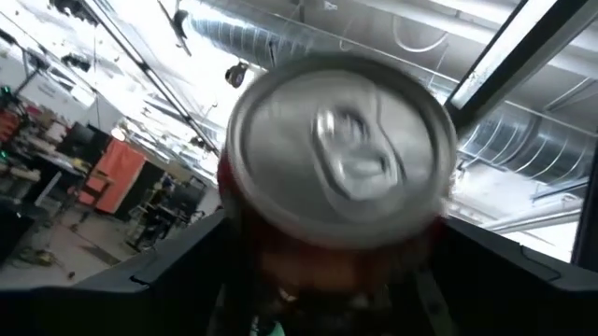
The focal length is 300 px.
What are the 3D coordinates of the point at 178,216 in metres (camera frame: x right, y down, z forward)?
(-2.166, 0.812, 5.366)

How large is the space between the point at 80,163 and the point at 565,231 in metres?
5.692

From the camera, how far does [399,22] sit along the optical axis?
2.193 metres

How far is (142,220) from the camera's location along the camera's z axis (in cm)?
530.7

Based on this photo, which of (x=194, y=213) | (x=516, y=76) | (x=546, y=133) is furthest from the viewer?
(x=194, y=213)

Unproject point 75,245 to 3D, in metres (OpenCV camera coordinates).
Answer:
(-3.085, 1.034, 4.096)

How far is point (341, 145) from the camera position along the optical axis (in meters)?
0.076

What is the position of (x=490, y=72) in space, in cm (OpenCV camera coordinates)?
(83.6, -43.4, 132.5)

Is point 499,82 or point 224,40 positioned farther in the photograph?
point 224,40

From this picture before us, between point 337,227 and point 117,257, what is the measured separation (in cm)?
537.1

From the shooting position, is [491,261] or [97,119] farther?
[97,119]

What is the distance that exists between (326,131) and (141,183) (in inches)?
236.31

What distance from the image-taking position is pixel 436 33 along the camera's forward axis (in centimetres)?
211.6

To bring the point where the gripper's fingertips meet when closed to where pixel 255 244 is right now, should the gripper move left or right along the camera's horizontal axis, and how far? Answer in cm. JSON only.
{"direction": "left", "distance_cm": 2.1}

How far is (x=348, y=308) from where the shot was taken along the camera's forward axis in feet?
0.273

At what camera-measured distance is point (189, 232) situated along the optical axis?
8.3cm

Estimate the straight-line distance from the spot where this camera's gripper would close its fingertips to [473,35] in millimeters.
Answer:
2249

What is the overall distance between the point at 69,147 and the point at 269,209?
470.8cm

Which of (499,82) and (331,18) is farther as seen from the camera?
(331,18)

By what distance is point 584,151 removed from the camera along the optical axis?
210.0 cm

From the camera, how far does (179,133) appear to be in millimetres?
5376

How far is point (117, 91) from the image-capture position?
472.4 cm

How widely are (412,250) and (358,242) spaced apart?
1.6cm

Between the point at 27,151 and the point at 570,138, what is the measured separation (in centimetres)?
506.4

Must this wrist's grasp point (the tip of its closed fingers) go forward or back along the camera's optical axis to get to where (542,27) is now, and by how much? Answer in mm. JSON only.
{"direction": "forward", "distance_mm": 930}

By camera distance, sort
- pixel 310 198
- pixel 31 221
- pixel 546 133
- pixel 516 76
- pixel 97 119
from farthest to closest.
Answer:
pixel 97 119 → pixel 31 221 → pixel 546 133 → pixel 516 76 → pixel 310 198

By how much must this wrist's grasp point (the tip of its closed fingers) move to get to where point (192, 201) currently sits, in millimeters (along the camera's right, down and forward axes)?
(-1948, 533, 5322)
